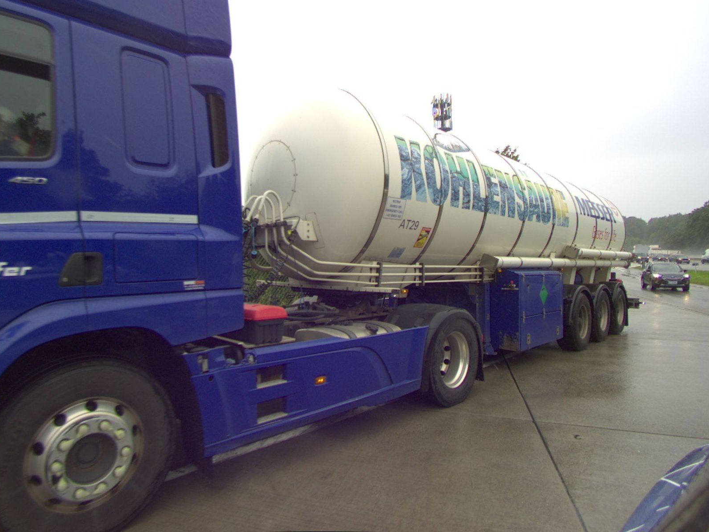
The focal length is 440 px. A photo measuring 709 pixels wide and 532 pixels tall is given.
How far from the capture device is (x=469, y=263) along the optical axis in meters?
5.98

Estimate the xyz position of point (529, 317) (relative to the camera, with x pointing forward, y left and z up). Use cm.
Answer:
(655, -251, -71)

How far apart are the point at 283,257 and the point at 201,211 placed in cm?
132

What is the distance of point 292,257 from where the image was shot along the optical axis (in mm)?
4657

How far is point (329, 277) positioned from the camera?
446 cm

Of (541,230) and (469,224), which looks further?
(541,230)

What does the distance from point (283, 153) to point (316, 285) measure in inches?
58.5

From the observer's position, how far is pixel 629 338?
30.7 feet

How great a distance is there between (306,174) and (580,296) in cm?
595

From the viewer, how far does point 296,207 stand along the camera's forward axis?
4.38 meters

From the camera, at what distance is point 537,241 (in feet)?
24.0

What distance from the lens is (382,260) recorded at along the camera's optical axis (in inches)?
183

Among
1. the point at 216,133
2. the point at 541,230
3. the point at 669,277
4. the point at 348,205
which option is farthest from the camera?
the point at 669,277

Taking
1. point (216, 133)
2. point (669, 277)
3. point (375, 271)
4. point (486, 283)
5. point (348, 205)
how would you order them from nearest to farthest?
point (216, 133)
point (348, 205)
point (375, 271)
point (486, 283)
point (669, 277)

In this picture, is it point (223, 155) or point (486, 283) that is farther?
point (486, 283)

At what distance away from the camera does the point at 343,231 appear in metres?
4.28

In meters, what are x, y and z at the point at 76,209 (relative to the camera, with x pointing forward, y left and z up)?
(2.17, 1.43, 0.28)

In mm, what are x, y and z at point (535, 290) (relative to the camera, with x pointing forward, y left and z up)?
(6681, -2637, -341)

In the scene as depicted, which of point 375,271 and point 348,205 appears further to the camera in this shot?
point 375,271

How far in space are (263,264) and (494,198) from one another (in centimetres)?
312

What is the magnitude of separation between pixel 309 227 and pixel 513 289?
11.5ft

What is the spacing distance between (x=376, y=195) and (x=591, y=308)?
5.99 meters

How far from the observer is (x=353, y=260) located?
462 cm
